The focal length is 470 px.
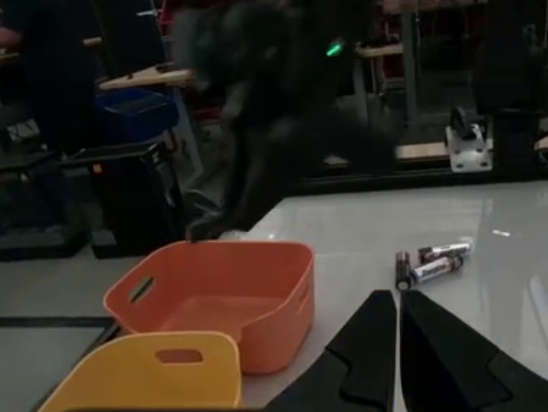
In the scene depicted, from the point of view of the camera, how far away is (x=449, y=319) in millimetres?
82

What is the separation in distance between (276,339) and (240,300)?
106 millimetres

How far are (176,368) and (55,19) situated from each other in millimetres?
3395

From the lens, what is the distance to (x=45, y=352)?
6.395ft

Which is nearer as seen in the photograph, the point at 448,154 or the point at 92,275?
the point at 448,154

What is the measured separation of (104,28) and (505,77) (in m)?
3.90

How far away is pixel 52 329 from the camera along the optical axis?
2092 millimetres

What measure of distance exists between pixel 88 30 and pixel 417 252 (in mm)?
3971

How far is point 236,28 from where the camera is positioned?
0.873 feet

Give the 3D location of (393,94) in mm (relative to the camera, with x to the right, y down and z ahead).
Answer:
(855, -795, 3271)

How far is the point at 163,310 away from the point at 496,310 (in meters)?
0.28

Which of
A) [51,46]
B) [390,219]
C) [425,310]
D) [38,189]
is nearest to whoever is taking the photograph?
[425,310]

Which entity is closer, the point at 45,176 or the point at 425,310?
the point at 425,310

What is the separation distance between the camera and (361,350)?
71mm

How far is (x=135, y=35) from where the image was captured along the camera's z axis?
387.9 centimetres

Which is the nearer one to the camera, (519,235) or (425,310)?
(425,310)

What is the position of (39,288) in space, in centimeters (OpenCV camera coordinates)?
(-112.4, 40.8, 245.1)

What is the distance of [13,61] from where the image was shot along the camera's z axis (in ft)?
10.83

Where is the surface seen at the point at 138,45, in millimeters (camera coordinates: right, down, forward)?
(-1024, -1242, 3897)

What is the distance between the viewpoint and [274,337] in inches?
13.03

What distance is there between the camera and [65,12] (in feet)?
10.56

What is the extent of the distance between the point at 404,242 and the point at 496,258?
96mm

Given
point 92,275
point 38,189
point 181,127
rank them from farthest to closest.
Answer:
point 181,127
point 38,189
point 92,275
